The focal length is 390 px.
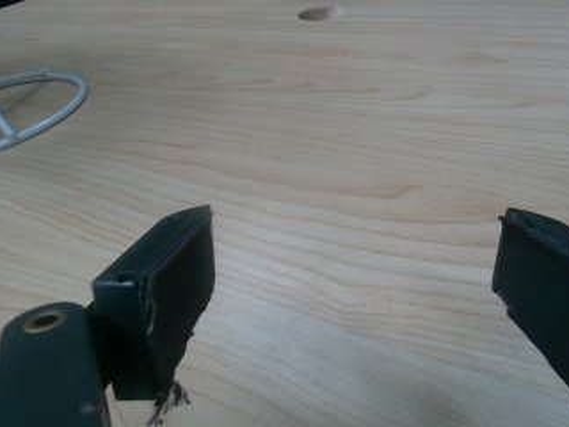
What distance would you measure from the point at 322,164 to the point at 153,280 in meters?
0.155

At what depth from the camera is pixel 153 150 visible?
0.821ft

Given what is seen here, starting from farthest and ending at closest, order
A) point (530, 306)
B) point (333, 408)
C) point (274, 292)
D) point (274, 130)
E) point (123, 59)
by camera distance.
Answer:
1. point (123, 59)
2. point (274, 130)
3. point (274, 292)
4. point (333, 408)
5. point (530, 306)

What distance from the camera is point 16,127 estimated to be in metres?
0.305

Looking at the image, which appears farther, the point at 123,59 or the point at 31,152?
the point at 123,59

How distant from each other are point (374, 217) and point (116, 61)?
1.076 feet

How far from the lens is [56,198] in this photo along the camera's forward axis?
22.7 centimetres

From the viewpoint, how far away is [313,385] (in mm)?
125

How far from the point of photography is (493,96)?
9.36 inches

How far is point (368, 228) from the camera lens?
0.171 metres

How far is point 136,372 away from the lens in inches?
2.75

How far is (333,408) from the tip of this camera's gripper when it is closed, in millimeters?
54

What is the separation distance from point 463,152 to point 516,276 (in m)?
0.133

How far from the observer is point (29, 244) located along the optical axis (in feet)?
0.659

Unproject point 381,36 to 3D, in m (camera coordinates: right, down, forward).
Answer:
(0.087, -0.158, 0.338)

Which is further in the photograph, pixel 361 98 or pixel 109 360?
pixel 361 98

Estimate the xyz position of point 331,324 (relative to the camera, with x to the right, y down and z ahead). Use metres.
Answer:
(0.017, 0.040, 0.140)

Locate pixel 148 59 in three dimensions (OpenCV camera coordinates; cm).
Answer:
(-12.8, -14.6, 37.6)

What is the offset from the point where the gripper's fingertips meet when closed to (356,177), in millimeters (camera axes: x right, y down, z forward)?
(20, -25, 88)

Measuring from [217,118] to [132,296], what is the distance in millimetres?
219

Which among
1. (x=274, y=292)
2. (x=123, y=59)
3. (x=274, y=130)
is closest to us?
(x=274, y=292)

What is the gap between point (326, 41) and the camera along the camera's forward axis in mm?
347

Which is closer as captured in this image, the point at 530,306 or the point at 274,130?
the point at 530,306

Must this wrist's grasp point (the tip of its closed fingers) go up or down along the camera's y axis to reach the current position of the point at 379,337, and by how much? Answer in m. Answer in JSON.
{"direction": "down", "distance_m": 0.037}

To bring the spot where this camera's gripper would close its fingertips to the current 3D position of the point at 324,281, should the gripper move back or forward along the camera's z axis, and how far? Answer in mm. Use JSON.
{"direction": "forward", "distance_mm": 43}

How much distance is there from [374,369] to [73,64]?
411 mm
